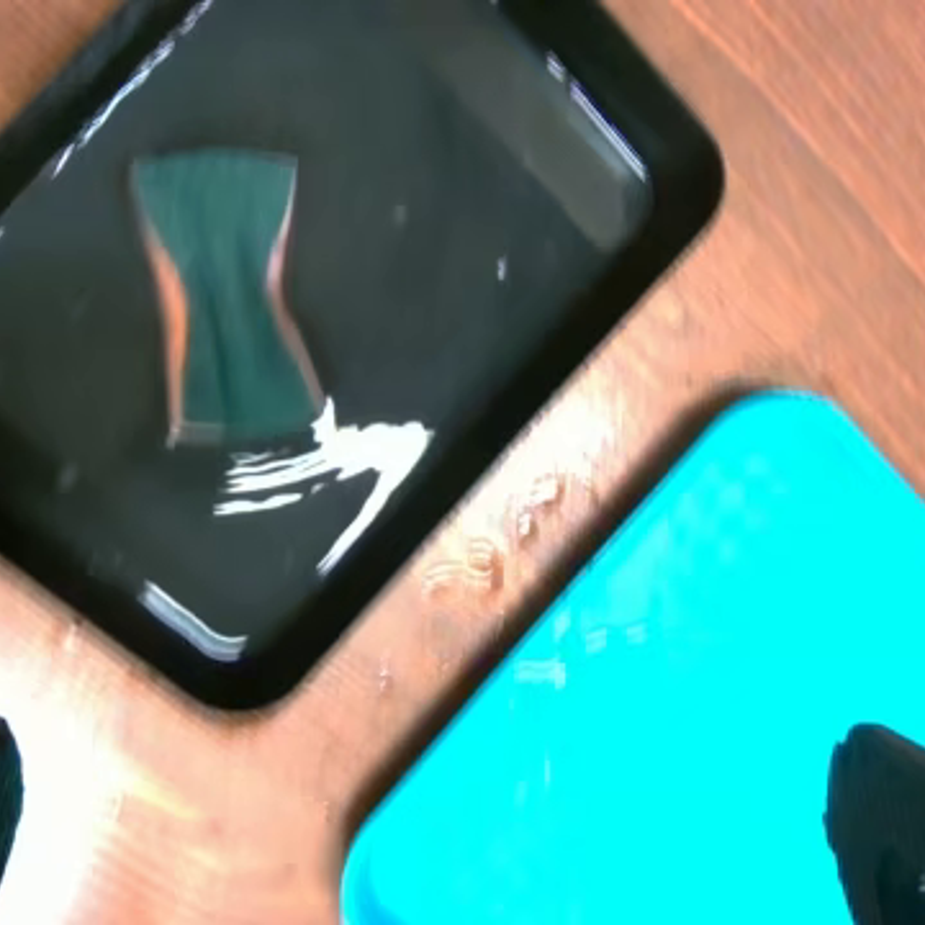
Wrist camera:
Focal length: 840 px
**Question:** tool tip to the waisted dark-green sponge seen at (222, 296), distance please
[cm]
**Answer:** 23.6 centimeters

